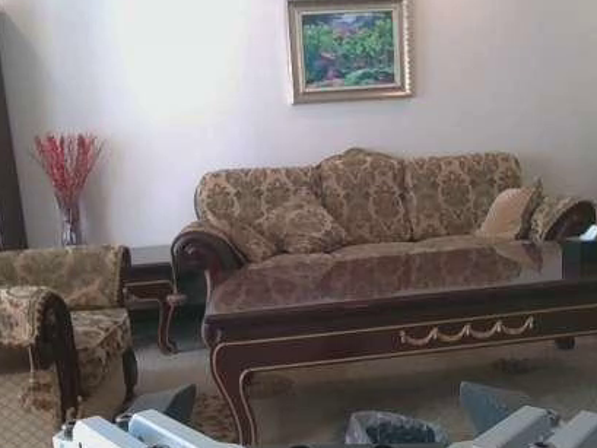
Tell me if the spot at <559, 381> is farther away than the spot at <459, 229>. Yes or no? No.
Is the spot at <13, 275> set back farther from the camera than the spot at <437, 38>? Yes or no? No.
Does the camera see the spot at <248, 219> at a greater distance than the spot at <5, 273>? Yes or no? Yes.
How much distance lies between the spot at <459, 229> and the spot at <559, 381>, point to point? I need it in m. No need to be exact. 1.4 m
